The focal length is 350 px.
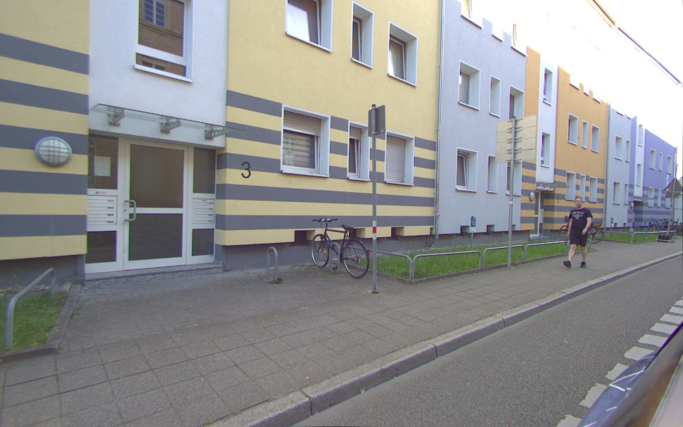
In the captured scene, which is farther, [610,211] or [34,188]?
[610,211]

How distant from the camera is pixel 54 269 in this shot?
16.4ft

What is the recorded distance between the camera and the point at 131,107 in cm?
553

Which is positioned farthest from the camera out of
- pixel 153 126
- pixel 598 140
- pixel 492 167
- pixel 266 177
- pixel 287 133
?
pixel 598 140

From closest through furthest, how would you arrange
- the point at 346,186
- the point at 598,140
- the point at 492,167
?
1. the point at 346,186
2. the point at 492,167
3. the point at 598,140

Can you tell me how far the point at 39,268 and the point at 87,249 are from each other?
59 cm

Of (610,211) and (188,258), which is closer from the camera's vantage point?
(188,258)

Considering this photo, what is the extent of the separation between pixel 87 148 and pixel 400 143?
24.6ft

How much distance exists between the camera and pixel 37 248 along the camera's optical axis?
15.7ft

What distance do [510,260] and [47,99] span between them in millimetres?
9403

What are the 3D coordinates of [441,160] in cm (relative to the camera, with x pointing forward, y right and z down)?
(1099, 324, -146)

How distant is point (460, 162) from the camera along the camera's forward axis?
42.4 ft

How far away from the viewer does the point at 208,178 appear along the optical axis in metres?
6.75

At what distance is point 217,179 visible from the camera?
681cm

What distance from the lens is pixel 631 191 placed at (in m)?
23.3

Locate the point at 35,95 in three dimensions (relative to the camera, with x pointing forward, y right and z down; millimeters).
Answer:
(4716, -4029, -1467)

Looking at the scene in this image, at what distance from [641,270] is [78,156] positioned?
12548 millimetres

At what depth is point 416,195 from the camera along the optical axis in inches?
406

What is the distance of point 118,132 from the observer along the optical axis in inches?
216

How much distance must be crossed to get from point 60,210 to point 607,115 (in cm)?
2564

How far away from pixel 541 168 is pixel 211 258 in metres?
14.6

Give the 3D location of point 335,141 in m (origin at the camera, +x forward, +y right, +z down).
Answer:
(8.19, -0.02, -1.51)

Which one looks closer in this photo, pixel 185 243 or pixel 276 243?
pixel 185 243
